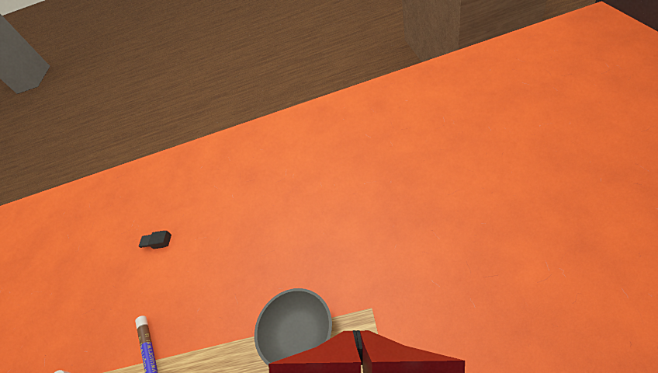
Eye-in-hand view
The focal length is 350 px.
What depth would a depth sensor at the camera report for the spot at column 405, row 235? Measure in centimetres. Reply in plain English.
Answer:
The range from the camera to the spot at column 405, row 235 is 41.0 cm.
From where this photo was taken, how far away is the plug near column 156, row 240? Measure in centimetres. Reply in plain English.
Answer:
From the viewpoint of this photo, the plug near column 156, row 240 is 47.6 cm away.
the depth at the bowl near column 292, row 325? Measure in centimetres. Reply in plain English.
Answer:
In this image, the depth of the bowl near column 292, row 325 is roughly 37.0 cm.
